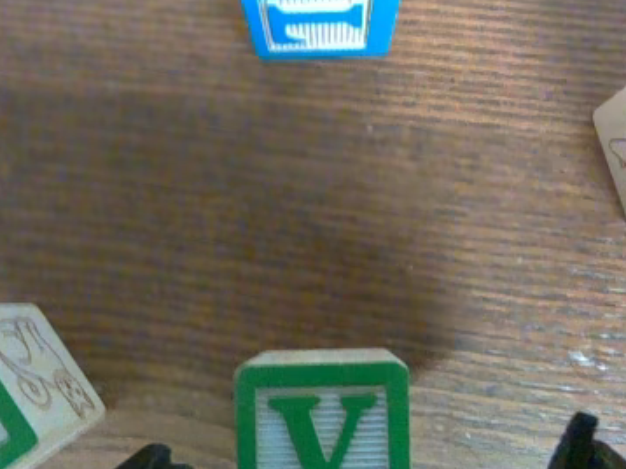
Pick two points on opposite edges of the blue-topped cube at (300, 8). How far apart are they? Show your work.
True size: about 3.1 cm
Edge pixels: (243, 8), (397, 8)
Apparent size = 397 - 243 = 154 px
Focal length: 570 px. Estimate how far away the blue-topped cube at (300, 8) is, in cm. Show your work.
Distance = focal length * true size / apparent size = 570 * 3.1 / 154 = 11.5 cm
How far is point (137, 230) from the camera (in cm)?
13.3
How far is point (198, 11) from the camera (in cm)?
13.7
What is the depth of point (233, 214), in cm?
13.3
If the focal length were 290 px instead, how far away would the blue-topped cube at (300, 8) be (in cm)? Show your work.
Distance = focal length * true size / apparent size = 290 * 3.1 / 154 = 5.8 cm
